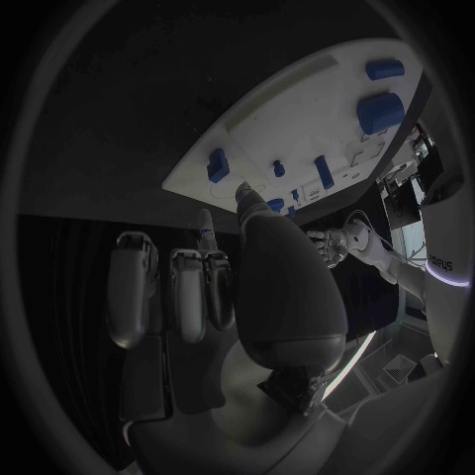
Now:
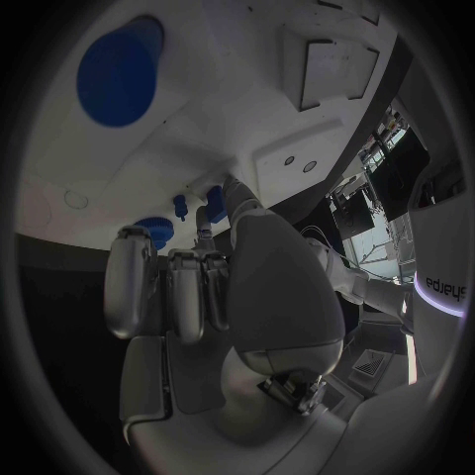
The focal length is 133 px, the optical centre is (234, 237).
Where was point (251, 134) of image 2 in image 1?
[331, 169]
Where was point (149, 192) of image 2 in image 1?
[287, 188]
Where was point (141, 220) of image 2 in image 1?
[273, 199]
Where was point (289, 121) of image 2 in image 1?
[346, 162]
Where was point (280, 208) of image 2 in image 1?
[337, 195]
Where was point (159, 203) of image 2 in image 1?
[286, 192]
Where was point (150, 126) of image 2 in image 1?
[309, 174]
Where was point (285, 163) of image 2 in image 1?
[342, 177]
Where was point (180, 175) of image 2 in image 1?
[301, 182]
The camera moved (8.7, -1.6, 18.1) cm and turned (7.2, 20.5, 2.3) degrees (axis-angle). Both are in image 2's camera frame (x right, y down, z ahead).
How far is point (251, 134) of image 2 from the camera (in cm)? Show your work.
Match in image 1: (331, 169)
Lens distortion: too large to triangulate
Estimated depth ≈ 9.8 cm
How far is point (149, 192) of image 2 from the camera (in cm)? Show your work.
Match in image 1: (287, 188)
Lens distortion: too large to triangulate
Estimated depth ≈ 10.6 cm
